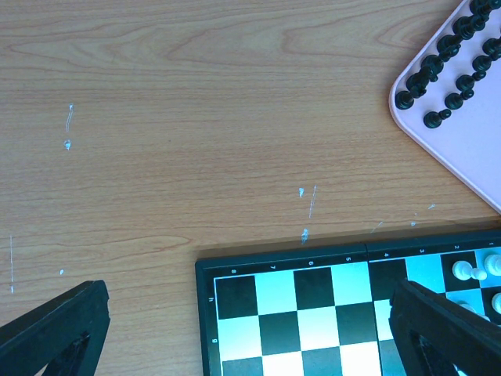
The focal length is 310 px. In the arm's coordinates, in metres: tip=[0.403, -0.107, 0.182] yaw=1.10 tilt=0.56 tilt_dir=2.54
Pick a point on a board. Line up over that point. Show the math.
Board: at (303, 312)
Where the gripper would land: (233, 255)
Error right in the image ~ 0.056 m
Error up in the image ~ -0.046 m
Image right, in the arm's axes = (cos(yaw), sin(yaw)) = (cos(1.10), sin(1.10)) = (0.454, 0.891)
Image up, in the arm's axes = (-sin(yaw), cos(yaw)) = (-0.891, 0.454)
Move = error right * image right + error up * image up = 0.056 * (0.454, 0.891) + (-0.046) * (-0.891, 0.454) = (0.066, 0.029) m
New position = tip + move = (0.403, -0.107) + (0.066, 0.029) = (0.469, -0.078) m
Length of the move = sqrt(0.066**2 + 0.029**2) = 0.072 m
Lined up to begin with (within 0.02 m)? 0.072 >= 0.02, so no
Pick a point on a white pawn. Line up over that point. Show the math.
White pawn: at (463, 270)
Where the gripper would land: (233, 255)
Error right in the image ~ 0.191 m
Error up in the image ~ -0.014 m
Image right, in the arm's axes = (cos(yaw), sin(yaw)) = (cos(1.10), sin(1.10)) = (0.454, 0.891)
Image up, in the arm's axes = (-sin(yaw), cos(yaw)) = (-0.891, 0.454)
Move = error right * image right + error up * image up = 0.191 * (0.454, 0.891) + (-0.014) * (-0.891, 0.454) = (0.099, 0.164) m
New position = tip + move = (0.403, -0.107) + (0.099, 0.164) = (0.502, 0.057) m
Length of the move = sqrt(0.099**2 + 0.164**2) = 0.192 m
Lined up to begin with (within 0.02 m)? 0.192 >= 0.02, so no
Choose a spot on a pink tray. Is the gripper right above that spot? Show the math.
Pink tray: at (465, 144)
Where the gripper would land: (233, 255)
Error right in the image ~ 0.215 m
Error up in the image ~ 0.098 m
Image right, in the arm's axes = (cos(yaw), sin(yaw)) = (cos(1.10), sin(1.10)) = (0.454, 0.891)
Image up, in the arm's axes = (-sin(yaw), cos(yaw)) = (-0.891, 0.454)
Move = error right * image right + error up * image up = 0.215 * (0.454, 0.891) + 0.098 * (-0.891, 0.454) = (0.010, 0.236) m
New position = tip + move = (0.403, -0.107) + (0.010, 0.236) = (0.413, 0.129) m
Length of the move = sqrt(0.010**2 + 0.236**2) = 0.236 m
Lined up (within 0.02 m)? 0.236 >= 0.02, so no
